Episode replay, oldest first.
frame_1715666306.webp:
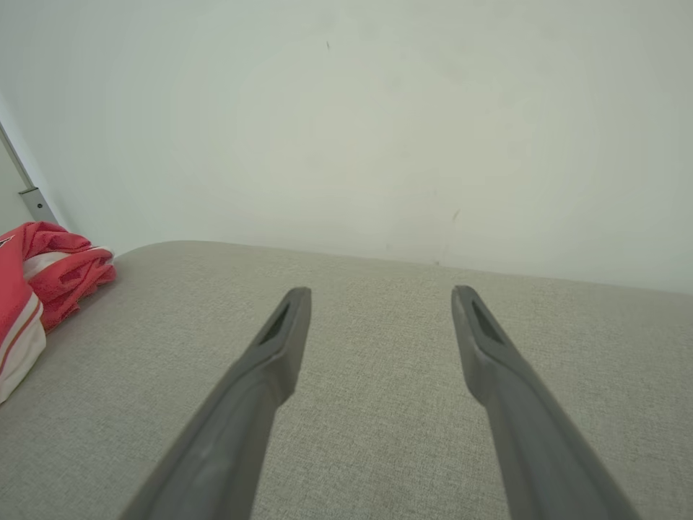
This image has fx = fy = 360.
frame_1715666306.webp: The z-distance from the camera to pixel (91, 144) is 83.4 cm.
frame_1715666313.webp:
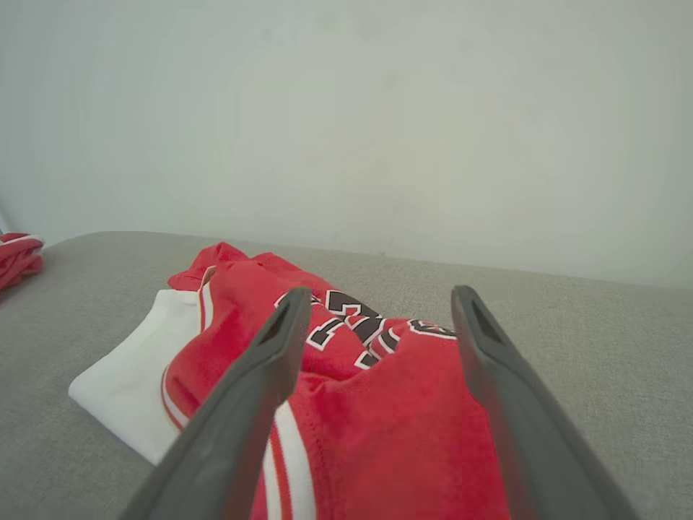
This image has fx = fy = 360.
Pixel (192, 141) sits 63.4 cm from the camera.
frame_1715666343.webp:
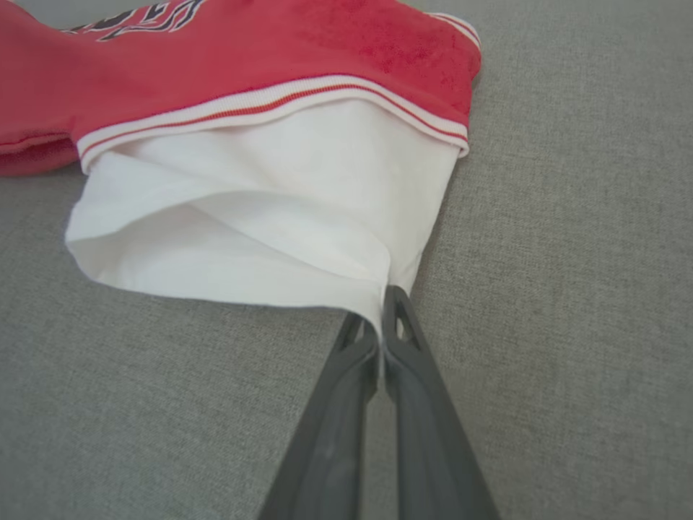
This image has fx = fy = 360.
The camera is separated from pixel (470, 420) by 10.8 cm.
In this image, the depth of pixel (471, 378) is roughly 11.4 cm.
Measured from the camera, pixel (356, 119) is 12.2 cm away.
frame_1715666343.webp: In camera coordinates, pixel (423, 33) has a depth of 14.4 cm.
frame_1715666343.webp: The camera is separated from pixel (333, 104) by 12.4 cm.
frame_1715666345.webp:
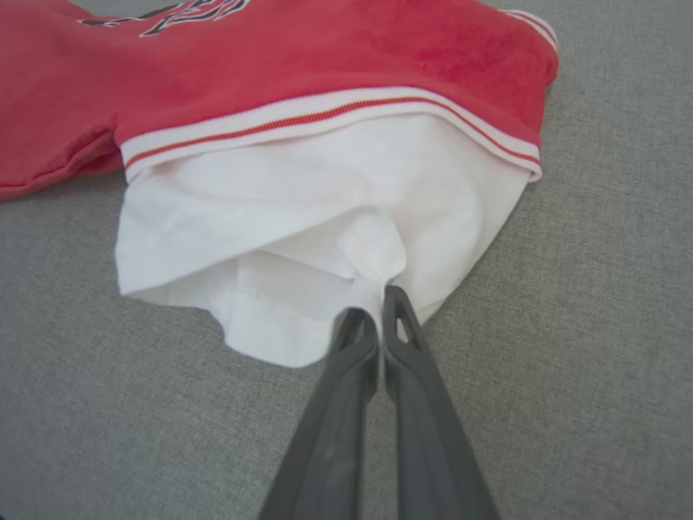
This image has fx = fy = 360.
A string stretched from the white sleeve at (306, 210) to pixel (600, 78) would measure 16.1 cm.
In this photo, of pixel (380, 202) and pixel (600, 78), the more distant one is pixel (600, 78).
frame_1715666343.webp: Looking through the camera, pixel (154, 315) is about 15.3 cm away.
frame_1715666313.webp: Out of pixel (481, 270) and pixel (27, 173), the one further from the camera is pixel (27, 173).
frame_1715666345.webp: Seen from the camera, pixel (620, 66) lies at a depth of 15.6 cm.
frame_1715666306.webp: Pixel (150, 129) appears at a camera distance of 72.9 cm.
